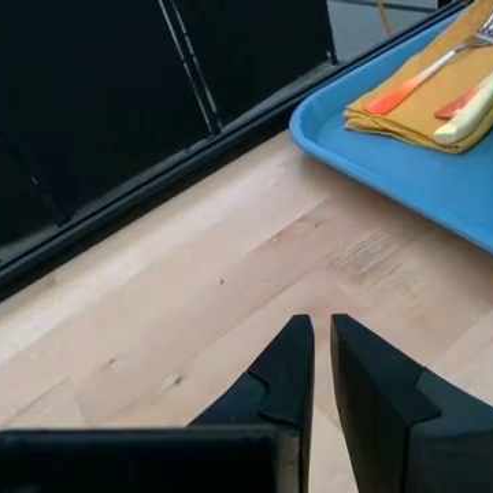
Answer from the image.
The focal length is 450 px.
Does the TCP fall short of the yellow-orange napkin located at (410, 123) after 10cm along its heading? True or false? true
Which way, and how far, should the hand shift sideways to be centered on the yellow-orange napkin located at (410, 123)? right 3.7in
